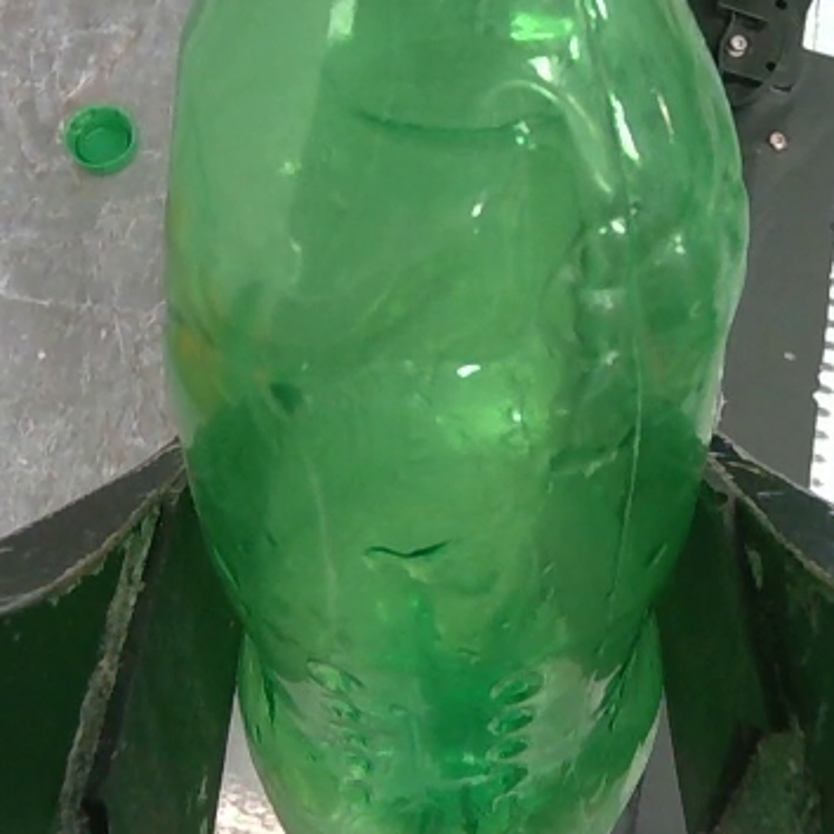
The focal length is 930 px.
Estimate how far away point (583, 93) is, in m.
0.077
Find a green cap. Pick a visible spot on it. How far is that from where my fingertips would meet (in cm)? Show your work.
Where the fingertips would meet: pixel (453, 419), depth ≈ 14.9 cm
Green cap: pixel (104, 140), depth ≈ 41.6 cm
Ahead = object depth − fingertip depth = 41.6 − 14.9 = 26.7 cm
Right of the fingertips ≈ -16.2 cm
Down from the fingertips ≈ -9.1 cm
Total distance = √(ahead² + right² + down²) = √(26.7² + (-16.2)² + (-9.1)²) = 32.5 cm
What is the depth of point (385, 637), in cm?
9.3
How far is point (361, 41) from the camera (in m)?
0.074
